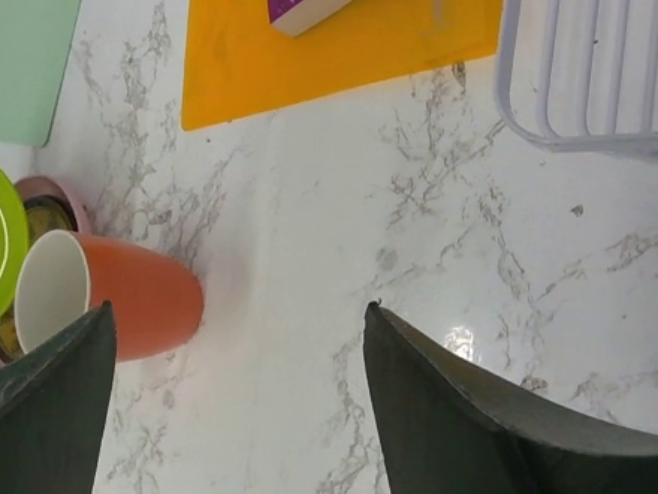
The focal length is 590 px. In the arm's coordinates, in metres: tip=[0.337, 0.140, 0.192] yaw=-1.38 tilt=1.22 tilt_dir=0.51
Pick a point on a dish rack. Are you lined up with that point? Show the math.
Dish rack: pixel (613, 59)
Going straight down, the gripper lands at: (482, 346)
Gap right in the image ≈ 0.074 m
Gap up in the image ≈ 0.124 m
Image right, in the arm's axes = (cos(yaw), sin(yaw)) = (cos(-1.38), sin(-1.38)) = (0.190, -0.982)
Image up, in the arm's axes = (-sin(yaw), cos(yaw)) = (0.982, 0.190)
Move = gap right * image right + gap up * image up = 0.074 * (0.190, -0.982) + 0.124 * (0.982, 0.190) = (0.136, -0.049) m
Goal = tip + move = (0.337, 0.140) + (0.136, -0.049) = (0.473, 0.091) m
Length of the move = sqrt(0.136^2 + (-0.049)^2) = 0.145 m
Lined up (within 0.02 m)? 0.145 >= 0.02, so no
